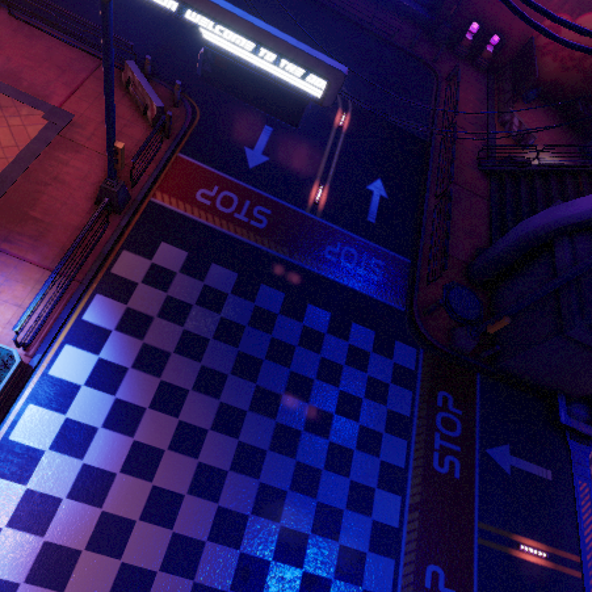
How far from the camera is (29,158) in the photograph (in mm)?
14066

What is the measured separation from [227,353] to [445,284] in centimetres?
1005

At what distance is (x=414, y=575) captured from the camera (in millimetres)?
11656

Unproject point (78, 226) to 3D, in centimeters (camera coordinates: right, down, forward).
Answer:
(-688, -213, 1344)

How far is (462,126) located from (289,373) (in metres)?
19.4

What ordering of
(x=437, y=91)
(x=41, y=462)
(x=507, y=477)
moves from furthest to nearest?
(x=437, y=91) → (x=507, y=477) → (x=41, y=462)

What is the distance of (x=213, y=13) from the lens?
9.00 metres

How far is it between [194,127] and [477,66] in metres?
21.7

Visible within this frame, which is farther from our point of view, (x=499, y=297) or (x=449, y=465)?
(x=499, y=297)

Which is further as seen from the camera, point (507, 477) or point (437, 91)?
point (437, 91)

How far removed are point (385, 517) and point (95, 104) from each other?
17614mm

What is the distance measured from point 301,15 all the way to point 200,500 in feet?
84.6

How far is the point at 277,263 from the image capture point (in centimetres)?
1571

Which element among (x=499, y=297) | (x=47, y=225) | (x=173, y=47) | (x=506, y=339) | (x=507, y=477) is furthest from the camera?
(x=173, y=47)

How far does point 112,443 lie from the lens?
10.8 m

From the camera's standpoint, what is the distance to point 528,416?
1618cm

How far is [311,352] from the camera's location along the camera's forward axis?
562 inches

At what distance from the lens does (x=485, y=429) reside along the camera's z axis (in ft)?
49.7

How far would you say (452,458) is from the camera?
14066 mm

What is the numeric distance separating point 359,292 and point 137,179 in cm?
901

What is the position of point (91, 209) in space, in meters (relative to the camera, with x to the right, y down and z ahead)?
(-6.66, -2.75, 13.91)

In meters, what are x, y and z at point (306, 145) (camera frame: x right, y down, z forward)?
(0.48, -6.73, 19.68)

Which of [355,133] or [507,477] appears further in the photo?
[355,133]
